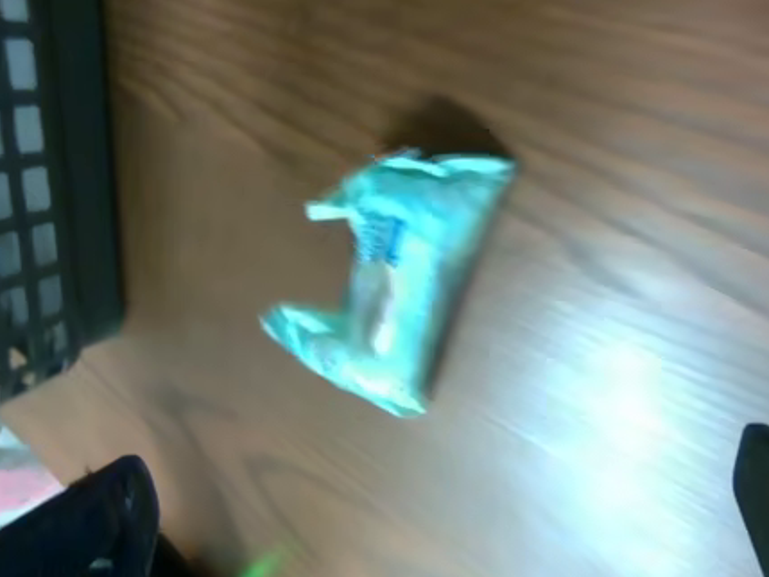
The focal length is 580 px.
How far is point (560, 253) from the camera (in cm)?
22.6
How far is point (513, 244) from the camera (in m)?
0.238
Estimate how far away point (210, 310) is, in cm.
37.7
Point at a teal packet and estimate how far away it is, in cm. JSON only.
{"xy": [414, 201], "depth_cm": 21.4}
